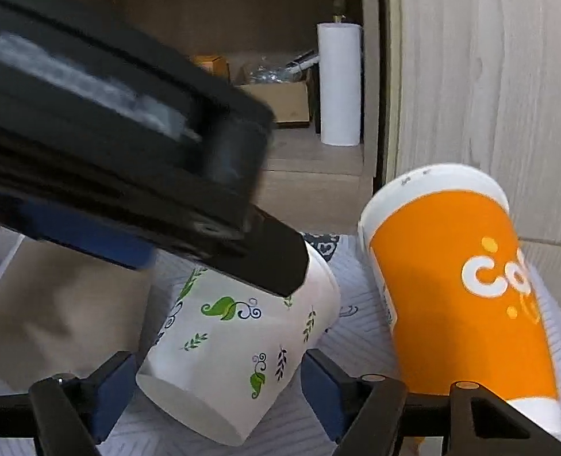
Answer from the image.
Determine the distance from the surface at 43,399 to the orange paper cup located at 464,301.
Approx. 14.6 centimeters
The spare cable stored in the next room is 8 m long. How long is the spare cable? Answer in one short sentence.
The spare cable is 8 m long.
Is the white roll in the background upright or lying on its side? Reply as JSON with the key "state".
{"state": "upright"}
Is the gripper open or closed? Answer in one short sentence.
The gripper is open.
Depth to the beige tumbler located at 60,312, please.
Approx. 15.0 centimeters
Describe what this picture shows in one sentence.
Black gripper parts are seen close up near a white cup with a green leaf pattern and an orange and white cup, with a white roll and a cardboard box in the background.
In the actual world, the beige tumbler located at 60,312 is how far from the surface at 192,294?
Approx. 5.5 centimeters
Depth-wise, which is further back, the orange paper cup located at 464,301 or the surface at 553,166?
The surface at 553,166
